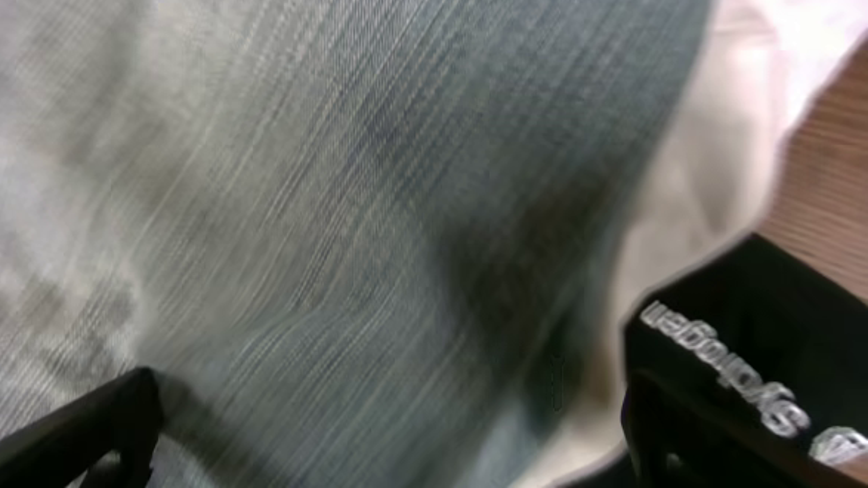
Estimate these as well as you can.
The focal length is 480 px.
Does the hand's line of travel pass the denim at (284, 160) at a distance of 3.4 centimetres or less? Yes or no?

No.

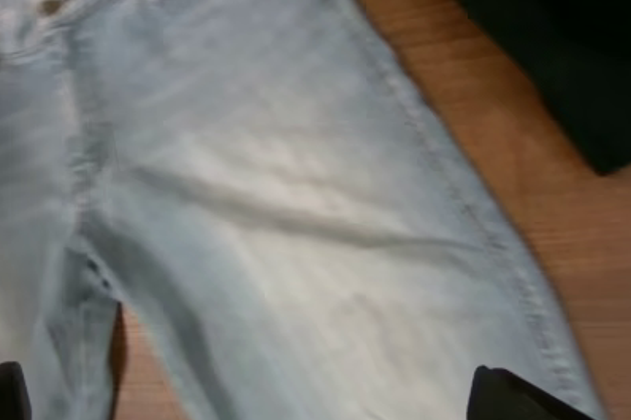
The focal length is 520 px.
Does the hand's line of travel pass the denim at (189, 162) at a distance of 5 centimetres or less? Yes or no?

No.

